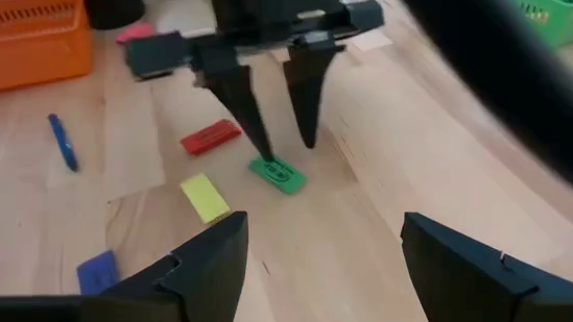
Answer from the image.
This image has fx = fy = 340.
Operator: Could you check if point [497, 157] is closer to the camera than 10 centimetres? (Y/N)
Robot: N.
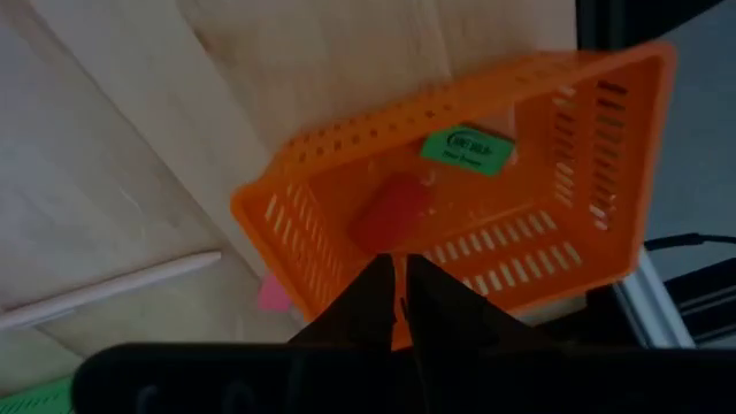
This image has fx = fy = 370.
Operator: Could you check if point [556, 185] is closer to the camera than 50 centimetres? (Y/N)
Robot: Y.
